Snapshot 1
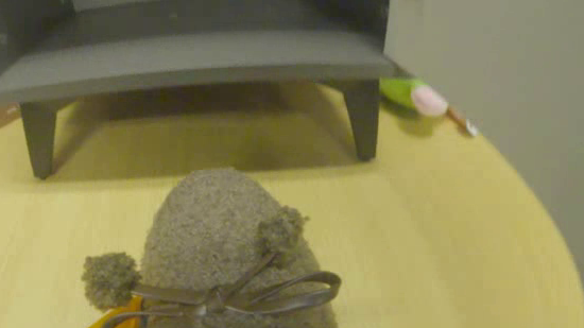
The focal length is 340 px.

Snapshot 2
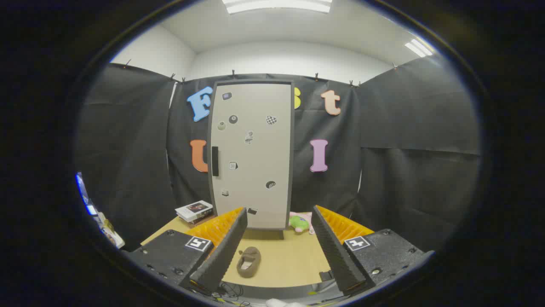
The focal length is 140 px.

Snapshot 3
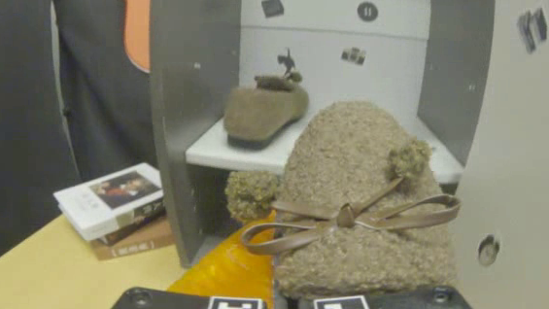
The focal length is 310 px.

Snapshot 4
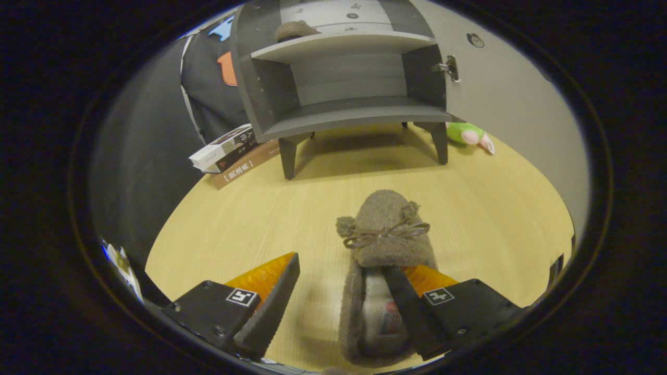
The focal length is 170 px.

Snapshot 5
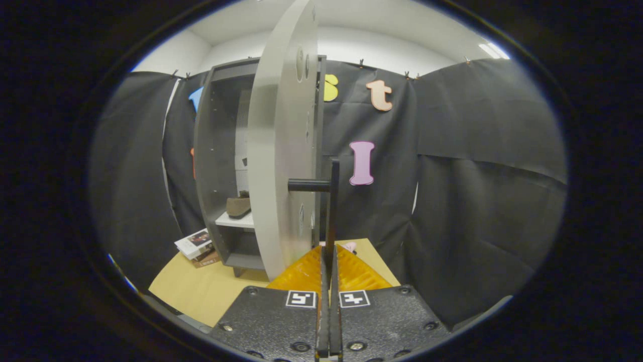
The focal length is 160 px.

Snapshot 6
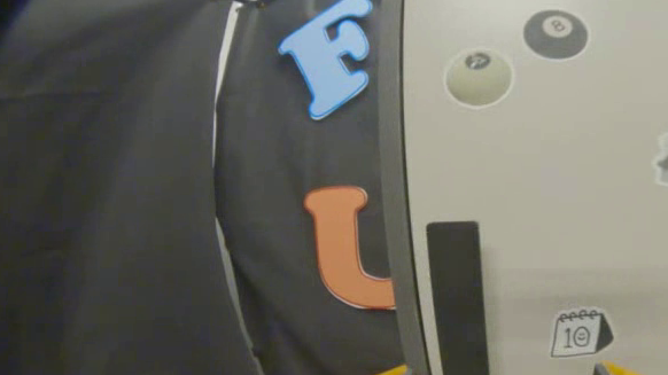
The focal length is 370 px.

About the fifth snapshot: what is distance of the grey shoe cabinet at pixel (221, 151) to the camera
roughly 52.7 centimetres

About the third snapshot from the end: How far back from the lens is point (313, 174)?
roughly 37.0 centimetres

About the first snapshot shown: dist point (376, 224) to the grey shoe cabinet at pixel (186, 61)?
roughly 23.2 centimetres

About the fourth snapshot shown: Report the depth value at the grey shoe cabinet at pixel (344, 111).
roughly 30.4 centimetres

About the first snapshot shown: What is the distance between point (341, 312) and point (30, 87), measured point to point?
roughly 30.8 centimetres

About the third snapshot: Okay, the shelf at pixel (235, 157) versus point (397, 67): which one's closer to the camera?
the shelf at pixel (235, 157)

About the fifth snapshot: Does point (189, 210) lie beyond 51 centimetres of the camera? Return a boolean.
true

